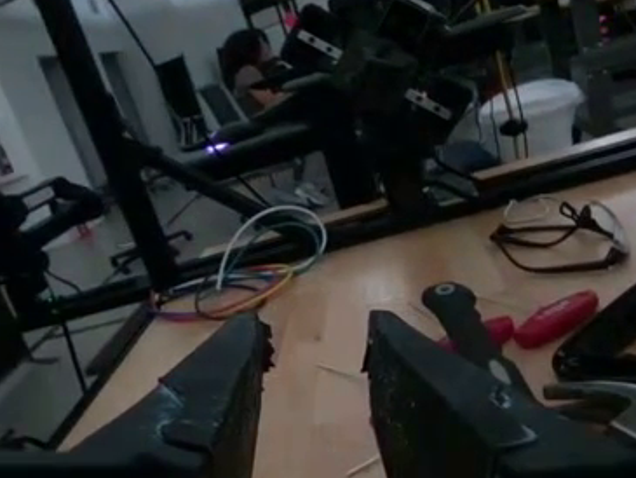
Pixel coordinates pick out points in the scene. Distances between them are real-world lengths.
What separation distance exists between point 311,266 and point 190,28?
5.306 metres

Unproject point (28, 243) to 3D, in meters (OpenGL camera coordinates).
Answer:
(-0.451, -0.007, -0.837)

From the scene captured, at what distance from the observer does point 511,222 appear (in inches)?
26.92

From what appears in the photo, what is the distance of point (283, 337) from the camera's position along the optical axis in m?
0.577

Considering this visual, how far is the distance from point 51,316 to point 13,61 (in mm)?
5711

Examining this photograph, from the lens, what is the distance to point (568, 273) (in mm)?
533

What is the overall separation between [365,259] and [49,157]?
582.2 centimetres

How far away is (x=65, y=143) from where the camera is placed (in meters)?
5.909

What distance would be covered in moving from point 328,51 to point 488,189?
0.322 metres

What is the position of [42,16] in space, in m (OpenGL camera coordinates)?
(-0.363, 0.293, -0.709)

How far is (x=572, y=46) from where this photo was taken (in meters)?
2.712

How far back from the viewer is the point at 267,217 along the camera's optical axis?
2.593ft

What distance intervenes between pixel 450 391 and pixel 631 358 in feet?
1.091

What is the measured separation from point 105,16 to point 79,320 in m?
5.704

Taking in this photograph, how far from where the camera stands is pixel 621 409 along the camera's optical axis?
333 millimetres

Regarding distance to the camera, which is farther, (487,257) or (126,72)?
(126,72)

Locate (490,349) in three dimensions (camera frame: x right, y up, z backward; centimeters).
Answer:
(10.7, -7.0, -37.2)

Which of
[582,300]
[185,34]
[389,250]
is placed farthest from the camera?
[185,34]

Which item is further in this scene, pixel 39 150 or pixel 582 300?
pixel 39 150

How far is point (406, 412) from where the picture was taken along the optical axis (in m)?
0.086

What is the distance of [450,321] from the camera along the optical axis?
0.409 m

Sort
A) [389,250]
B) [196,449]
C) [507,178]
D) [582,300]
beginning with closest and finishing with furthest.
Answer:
[196,449], [582,300], [389,250], [507,178]

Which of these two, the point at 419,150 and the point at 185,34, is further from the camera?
the point at 185,34
